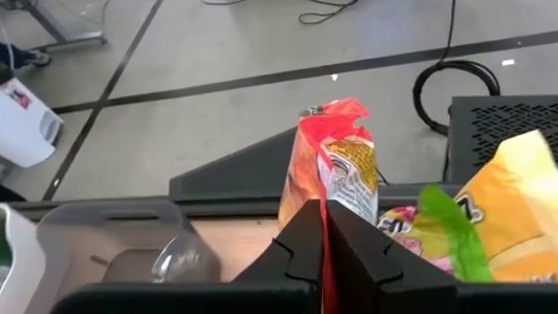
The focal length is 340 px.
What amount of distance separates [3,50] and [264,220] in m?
3.15

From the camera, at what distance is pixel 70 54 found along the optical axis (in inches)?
103.36

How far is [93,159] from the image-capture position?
1.83m

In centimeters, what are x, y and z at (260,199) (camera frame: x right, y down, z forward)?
(-1.6, 3.8, 30.6)

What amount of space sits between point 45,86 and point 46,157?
2.598ft

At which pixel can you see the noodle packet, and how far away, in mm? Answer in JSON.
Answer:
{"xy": [330, 178], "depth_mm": 107}

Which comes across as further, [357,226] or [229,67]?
[229,67]

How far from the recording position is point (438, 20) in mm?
1626

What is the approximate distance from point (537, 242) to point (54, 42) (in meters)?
3.36

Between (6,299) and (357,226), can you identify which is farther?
(6,299)

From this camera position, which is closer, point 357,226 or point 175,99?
point 357,226

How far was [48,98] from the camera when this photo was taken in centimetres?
233.8

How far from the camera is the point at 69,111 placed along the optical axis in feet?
7.10

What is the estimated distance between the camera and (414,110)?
136.8 cm

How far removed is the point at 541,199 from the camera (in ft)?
0.43

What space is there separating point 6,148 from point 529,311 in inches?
90.28

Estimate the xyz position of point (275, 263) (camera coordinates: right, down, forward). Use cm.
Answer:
(-0.1, 2.0, 6.4)

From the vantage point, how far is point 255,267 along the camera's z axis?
6.3cm
